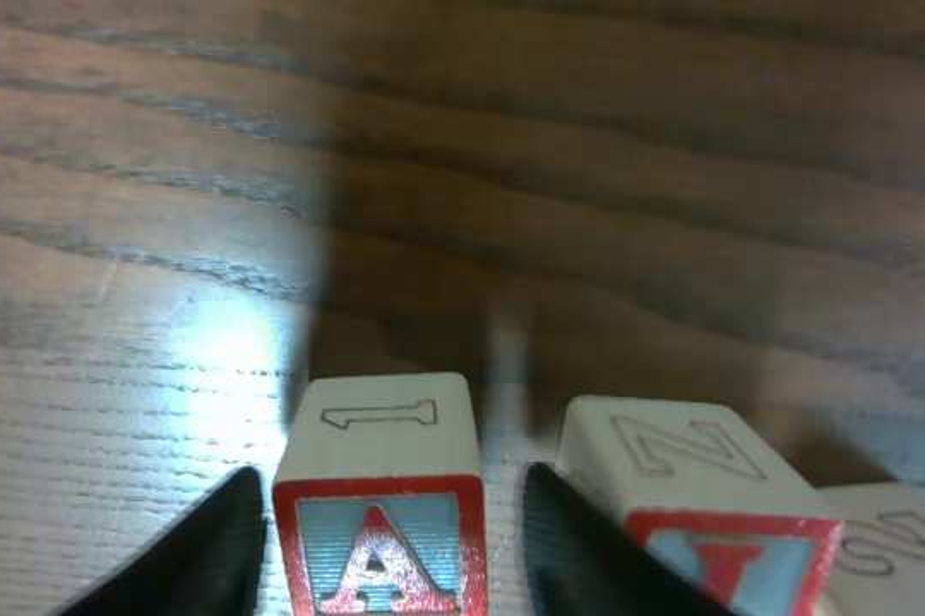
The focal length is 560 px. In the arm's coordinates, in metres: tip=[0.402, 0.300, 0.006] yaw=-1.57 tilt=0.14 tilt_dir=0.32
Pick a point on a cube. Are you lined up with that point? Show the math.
Cube: pixel (377, 486)
Going straight down, the gripper lands at: (384, 509)
Offset right in the picture ≈ 0.000 m
Offset up in the picture ≈ 0.015 m
Picture right, in the arm's axes = (cos(yaw), sin(yaw)) = (cos(-1.57), sin(-1.57)) = (0.001, -1.000)
Picture up, in the arm's axes = (-sin(yaw), cos(yaw)) = (1.000, 0.001)
Move = offset right × picture right + offset up × picture up = 0.000 × (0.001, -1.000) + 0.015 × (1.000, 0.001) = (0.015, 0.000) m
New position = tip + move = (0.402, 0.300) + (0.015, 0.000) = (0.417, 0.300) m
Length of the move = √(0.015² + 0.000²) = 0.015 m
Lined up (within 0.02 m)? 0.015 < 0.02, so yes
